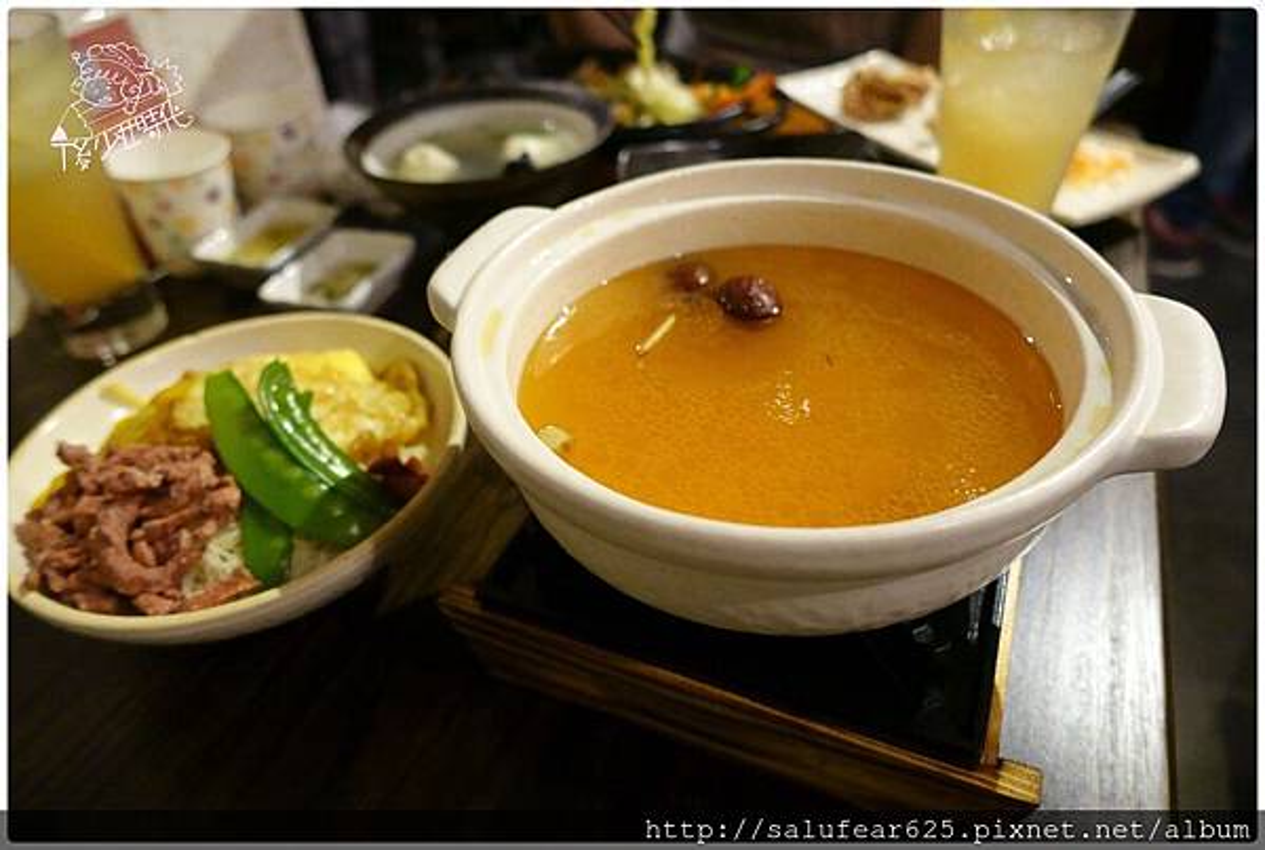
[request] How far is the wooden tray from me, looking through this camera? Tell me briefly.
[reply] I'd estimate 29.7 centimetres.
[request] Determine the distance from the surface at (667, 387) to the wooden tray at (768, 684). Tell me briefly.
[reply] About 9.2 centimetres.
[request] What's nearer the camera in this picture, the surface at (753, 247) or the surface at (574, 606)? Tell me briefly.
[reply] The surface at (574, 606) is closer to the camera.
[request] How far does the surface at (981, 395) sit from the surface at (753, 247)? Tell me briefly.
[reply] Around 9.5 centimetres, point to point.
